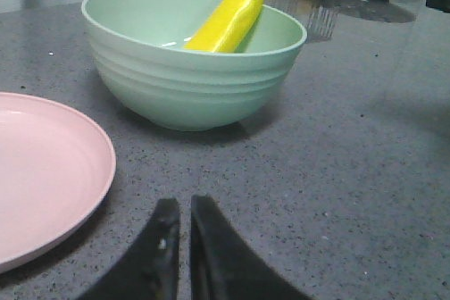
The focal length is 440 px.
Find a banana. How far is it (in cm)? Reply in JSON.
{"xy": [229, 24], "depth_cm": 43.2}
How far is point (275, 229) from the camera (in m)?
0.31
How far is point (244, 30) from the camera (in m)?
0.43
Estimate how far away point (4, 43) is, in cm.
53.6
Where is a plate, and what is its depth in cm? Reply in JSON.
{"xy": [4, 171], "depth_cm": 31.6}
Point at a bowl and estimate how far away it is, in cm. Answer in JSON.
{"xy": [185, 89], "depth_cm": 32.2}
